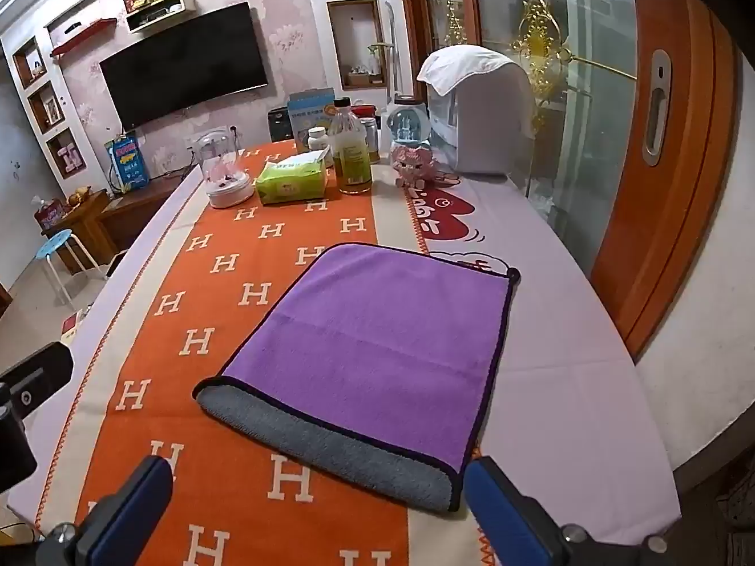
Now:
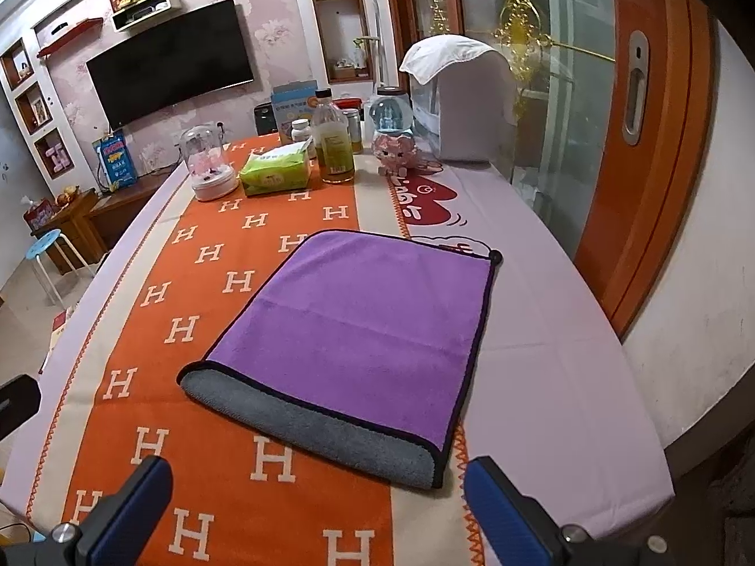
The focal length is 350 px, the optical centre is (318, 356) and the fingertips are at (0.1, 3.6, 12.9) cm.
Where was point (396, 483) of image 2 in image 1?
[413, 505]
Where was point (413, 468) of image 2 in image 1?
[431, 491]
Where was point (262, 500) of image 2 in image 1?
[279, 519]
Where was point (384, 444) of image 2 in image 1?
[402, 466]
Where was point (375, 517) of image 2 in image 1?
[392, 538]
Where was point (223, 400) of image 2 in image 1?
[240, 417]
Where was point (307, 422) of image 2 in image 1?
[325, 442]
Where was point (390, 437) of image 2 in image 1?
[407, 459]
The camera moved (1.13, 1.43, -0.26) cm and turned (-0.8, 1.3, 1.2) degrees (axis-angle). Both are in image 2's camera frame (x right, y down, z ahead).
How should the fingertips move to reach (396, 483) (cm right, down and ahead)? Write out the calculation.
Match in image 1: (413, 505)
Lens distortion: too large to triangulate
Depth: about 29.2 cm
Right of the camera: about 7.0 cm
Down from the camera: about 11.3 cm
Offset = (right, down, depth) - fingertips = (7.0, 11.3, 29.2) - (0.1, 3.6, 12.9) = (6.9, 7.7, 16.3) cm
If I closed now, would that point be between the fingertips? no
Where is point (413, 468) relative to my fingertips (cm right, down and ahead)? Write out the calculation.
Match in image 1: (431, 491)
Lens distortion: too large to triangulate
Depth: about 28.2 cm
Right of the camera: about 8.2 cm
Down from the camera: about 9.6 cm
Offset = (right, down, depth) - fingertips = (8.2, 9.6, 28.2) - (0.1, 3.6, 12.9) = (8.1, 6.0, 15.3) cm
If I closed now, would that point be between the fingertips? no
